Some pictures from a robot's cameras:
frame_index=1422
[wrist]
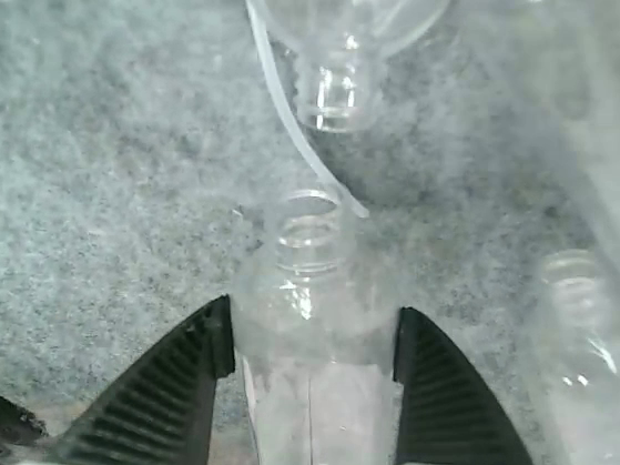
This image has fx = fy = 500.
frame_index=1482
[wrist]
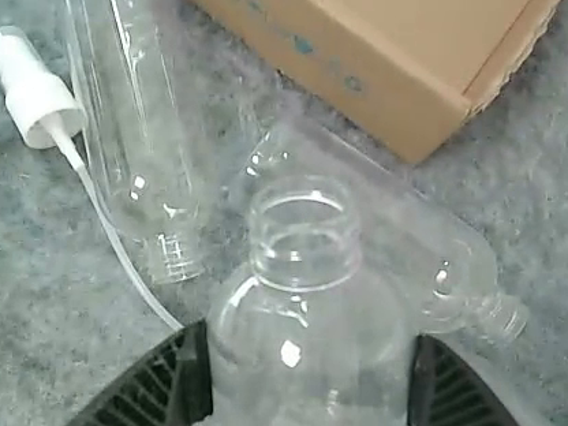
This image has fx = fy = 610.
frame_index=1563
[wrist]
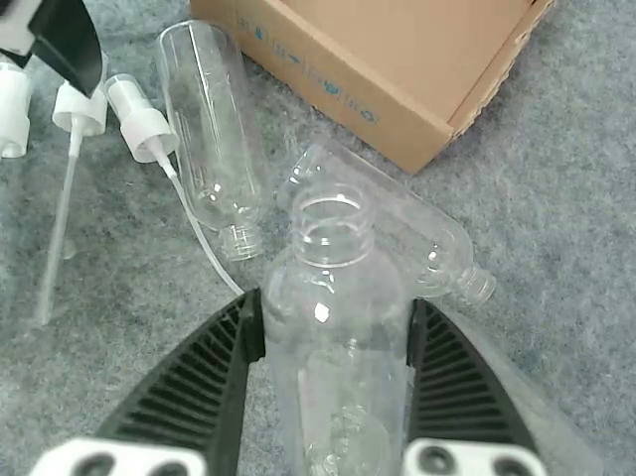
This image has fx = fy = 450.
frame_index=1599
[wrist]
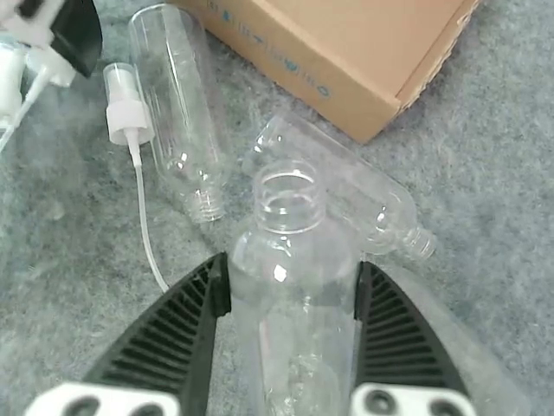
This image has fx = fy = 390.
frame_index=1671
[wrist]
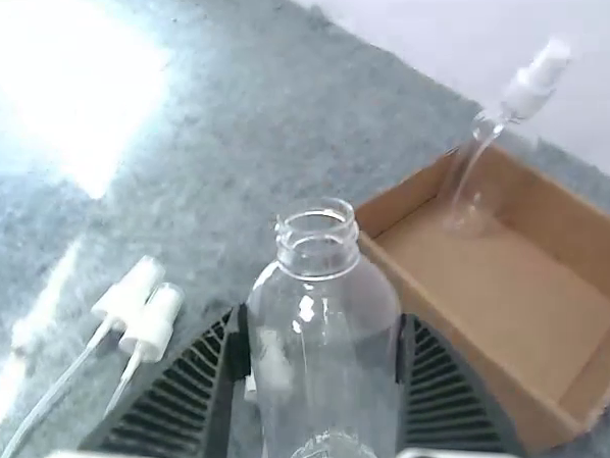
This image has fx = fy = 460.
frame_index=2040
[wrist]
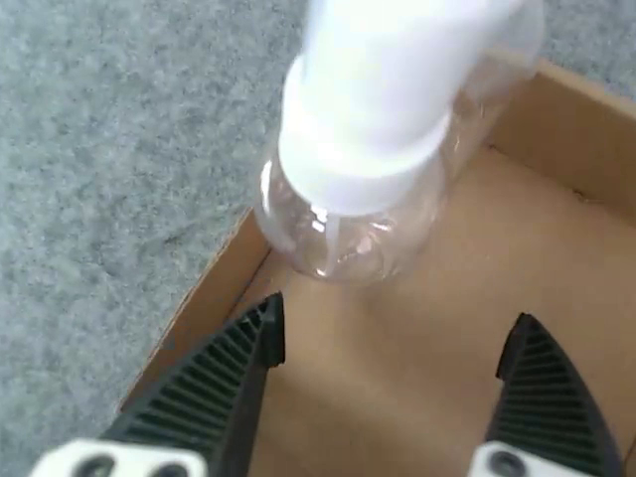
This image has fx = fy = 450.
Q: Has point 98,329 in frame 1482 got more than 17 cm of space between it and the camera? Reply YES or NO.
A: YES
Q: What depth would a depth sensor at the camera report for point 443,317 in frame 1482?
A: Roughly 23.7 cm
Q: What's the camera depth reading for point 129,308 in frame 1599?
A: Roughly 20.9 cm
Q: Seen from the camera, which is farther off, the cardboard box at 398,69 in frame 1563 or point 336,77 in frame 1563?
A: The cardboard box at 398,69 in frame 1563
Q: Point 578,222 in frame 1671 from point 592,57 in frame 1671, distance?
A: Roughly 18.4 cm
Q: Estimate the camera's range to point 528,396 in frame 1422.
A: Roughly 18.7 cm
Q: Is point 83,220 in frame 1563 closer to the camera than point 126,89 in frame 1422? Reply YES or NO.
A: NO
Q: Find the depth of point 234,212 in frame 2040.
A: Roughly 18.8 cm
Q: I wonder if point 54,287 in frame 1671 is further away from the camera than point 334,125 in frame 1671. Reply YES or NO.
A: NO
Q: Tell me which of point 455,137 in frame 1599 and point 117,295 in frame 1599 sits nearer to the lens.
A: Point 117,295 in frame 1599
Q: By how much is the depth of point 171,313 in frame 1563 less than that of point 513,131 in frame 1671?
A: 7.1 cm
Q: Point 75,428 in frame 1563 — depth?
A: Roughly 20.1 cm
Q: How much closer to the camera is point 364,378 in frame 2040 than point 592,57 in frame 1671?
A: 22.6 cm
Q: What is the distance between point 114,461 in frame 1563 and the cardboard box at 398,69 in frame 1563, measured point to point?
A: Roughly 24.7 cm
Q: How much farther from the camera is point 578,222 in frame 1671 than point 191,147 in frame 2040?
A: 11.1 cm
